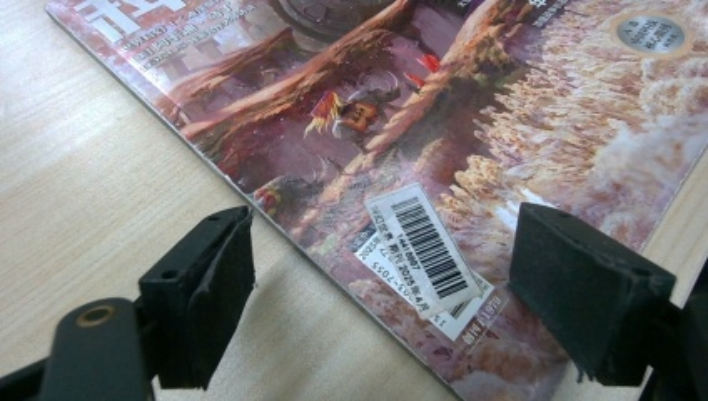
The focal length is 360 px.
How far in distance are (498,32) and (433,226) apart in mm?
99

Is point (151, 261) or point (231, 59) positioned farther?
point (231, 59)

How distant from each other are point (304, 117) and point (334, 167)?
0.03 metres

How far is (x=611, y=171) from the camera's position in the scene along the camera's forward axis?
0.405 feet

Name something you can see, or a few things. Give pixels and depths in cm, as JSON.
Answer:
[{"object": "barcode label", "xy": [426, 251], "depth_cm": 10.9}]

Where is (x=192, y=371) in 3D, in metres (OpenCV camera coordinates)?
(-0.029, 0.031, 0.065)

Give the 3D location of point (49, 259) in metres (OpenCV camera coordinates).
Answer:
(-0.099, 0.019, 0.117)

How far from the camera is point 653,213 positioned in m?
0.12

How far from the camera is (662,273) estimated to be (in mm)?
60

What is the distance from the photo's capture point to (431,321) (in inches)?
3.95

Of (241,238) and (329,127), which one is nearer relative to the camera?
(241,238)

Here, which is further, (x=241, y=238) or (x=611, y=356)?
(x=241, y=238)

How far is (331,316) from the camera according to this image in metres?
0.10

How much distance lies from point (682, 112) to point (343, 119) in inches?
4.99

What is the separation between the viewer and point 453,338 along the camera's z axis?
9.9 centimetres

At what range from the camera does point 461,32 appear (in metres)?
0.16

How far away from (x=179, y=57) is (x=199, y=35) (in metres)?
0.01

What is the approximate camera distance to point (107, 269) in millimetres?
115
